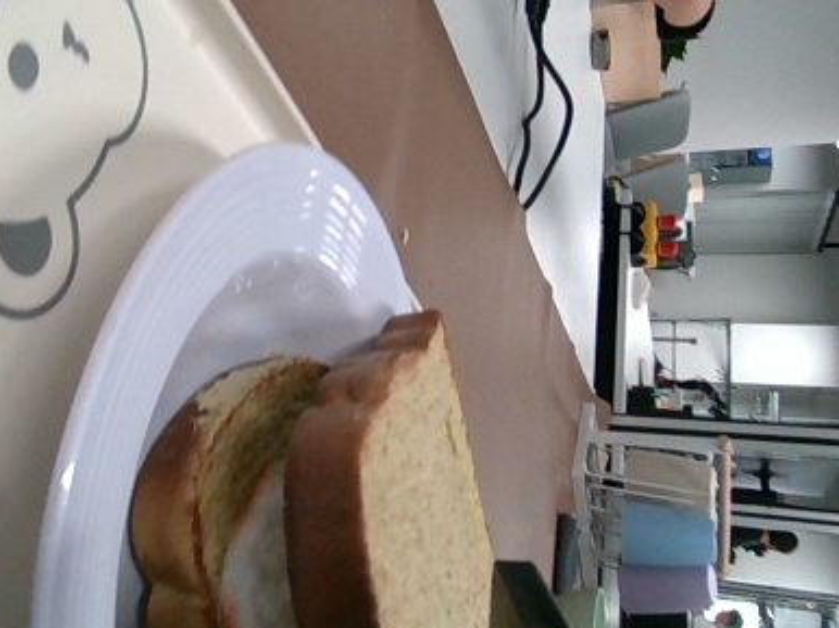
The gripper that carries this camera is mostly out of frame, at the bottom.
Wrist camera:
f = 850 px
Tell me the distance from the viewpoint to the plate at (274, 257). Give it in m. 0.232 metres
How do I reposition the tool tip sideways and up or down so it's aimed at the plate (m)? 0.004 metres right, then 0.064 metres up
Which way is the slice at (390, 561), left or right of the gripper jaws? right
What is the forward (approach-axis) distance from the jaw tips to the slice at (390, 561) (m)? 0.041 metres
